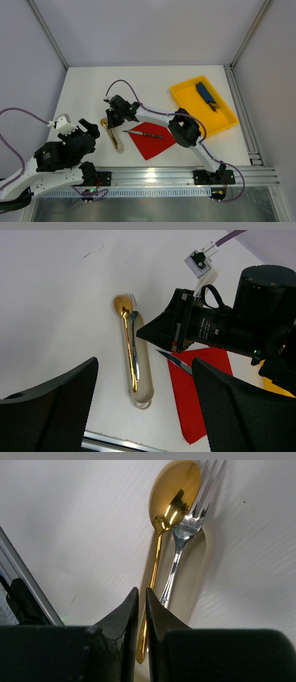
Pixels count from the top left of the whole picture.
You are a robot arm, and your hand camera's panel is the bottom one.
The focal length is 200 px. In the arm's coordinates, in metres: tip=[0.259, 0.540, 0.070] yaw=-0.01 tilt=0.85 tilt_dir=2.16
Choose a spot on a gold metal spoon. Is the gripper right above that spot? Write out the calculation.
Gold metal spoon: pixel (175, 489)
Where the gripper would land: (165, 580)
Gap right in the picture: about 0.011 m
Gap up in the picture: about 0.074 m
Picture right, in the arm's axes = (cos(yaw), sin(yaw)) = (cos(-0.01), sin(-0.01)) = (1.000, -0.010)
Picture up, in the arm's axes = (-sin(yaw), cos(yaw)) = (0.010, 1.000)
Move = gap right * picture right + gap up * picture up = 0.011 * (1.000, -0.010) + 0.074 * (0.010, 1.000) = (0.012, 0.074) m
Target = tip + move = (0.259, 0.540) + (0.012, 0.074) = (0.271, 0.614) m
Length of the move = sqrt(0.012^2 + 0.074^2) = 0.075 m
Lined up (within 0.02 m)? 0.075 >= 0.02, so no
